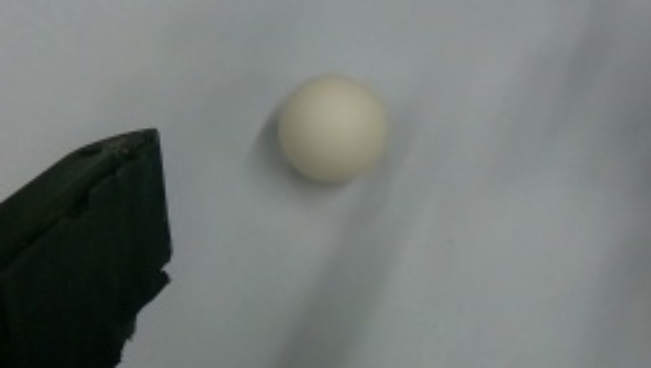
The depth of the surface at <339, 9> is 25.1 centimetres.
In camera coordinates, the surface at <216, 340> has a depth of 21.6 centimetres.
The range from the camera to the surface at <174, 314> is 21.8 centimetres.
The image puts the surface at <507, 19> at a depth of 25.1 centimetres.
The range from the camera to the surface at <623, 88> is 24.3 centimetres.
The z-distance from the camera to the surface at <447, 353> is 21.4 centimetres.
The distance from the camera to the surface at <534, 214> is 22.8 centimetres.
